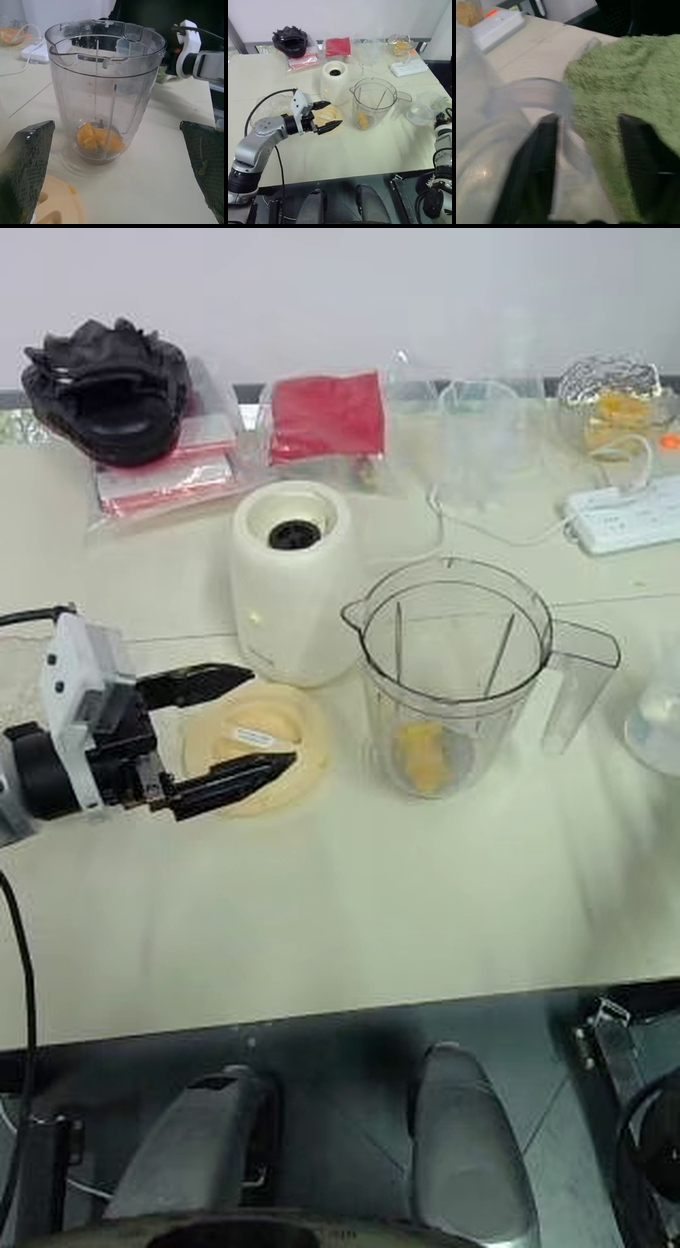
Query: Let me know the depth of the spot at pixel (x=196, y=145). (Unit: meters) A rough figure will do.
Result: About 0.09 m.
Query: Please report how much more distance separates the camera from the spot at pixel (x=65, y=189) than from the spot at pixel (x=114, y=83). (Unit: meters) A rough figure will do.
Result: Around 0.05 m deeper.
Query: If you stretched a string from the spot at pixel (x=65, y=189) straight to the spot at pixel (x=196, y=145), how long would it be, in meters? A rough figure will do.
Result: My estimate is 0.17 m.
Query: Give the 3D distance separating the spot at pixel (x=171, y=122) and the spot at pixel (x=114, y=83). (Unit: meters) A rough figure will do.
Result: ~0.24 m
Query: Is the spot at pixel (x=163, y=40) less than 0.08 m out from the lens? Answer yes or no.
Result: no
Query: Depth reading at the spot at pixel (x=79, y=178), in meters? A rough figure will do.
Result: Maybe 0.25 m.
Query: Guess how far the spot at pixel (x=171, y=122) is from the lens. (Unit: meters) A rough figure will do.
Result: Approximately 0.37 m.
